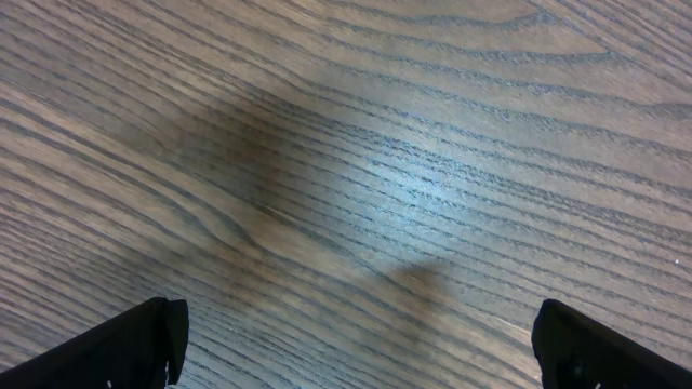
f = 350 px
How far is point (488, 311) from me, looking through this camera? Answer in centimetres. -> 14.1 centimetres
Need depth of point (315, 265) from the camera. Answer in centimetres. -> 13.5 centimetres
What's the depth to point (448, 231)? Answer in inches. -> 5.5 inches
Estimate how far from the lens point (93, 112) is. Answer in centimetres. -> 12.7 centimetres
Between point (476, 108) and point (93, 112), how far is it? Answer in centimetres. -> 14.5 centimetres
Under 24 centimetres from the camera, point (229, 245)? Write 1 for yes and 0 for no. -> 1
